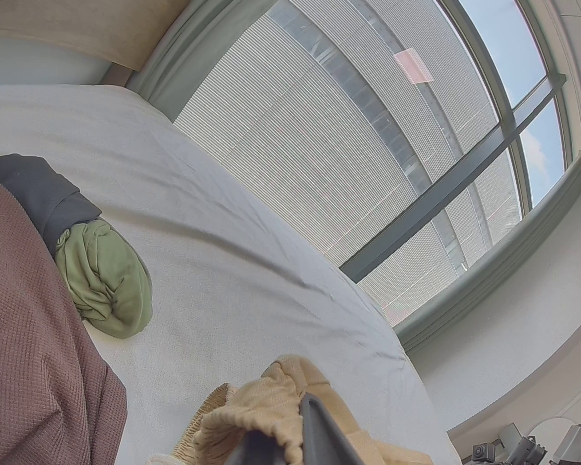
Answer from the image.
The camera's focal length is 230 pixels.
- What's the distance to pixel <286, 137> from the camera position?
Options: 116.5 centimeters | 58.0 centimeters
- 116.5 centimeters
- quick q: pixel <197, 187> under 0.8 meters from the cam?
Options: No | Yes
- Yes
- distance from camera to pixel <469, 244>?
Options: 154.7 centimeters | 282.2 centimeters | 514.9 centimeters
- 154.7 centimeters
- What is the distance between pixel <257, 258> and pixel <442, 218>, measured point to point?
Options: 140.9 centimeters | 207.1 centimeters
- 140.9 centimeters
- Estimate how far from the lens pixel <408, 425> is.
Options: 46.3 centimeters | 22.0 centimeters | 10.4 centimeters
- 46.3 centimeters
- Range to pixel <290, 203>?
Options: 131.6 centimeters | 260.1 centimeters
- 131.6 centimeters
